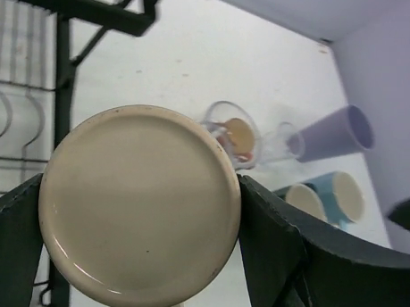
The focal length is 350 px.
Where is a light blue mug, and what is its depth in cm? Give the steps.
Location: (343, 195)
Opposite edges: (325, 175), (355, 222)
Size in pixels = √((355 − 325)² + (222 − 175)²) = 56 px
Physical size ≈ 8.1 cm
Depth = focal length × physical size ÷ size in pixels = 350 × 8.1 ÷ 56 = 50.6 cm
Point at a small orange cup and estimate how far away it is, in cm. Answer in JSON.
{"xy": [230, 131], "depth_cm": 52.1}
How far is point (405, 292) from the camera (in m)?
0.053
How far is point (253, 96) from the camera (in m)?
0.673
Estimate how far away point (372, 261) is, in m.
0.068
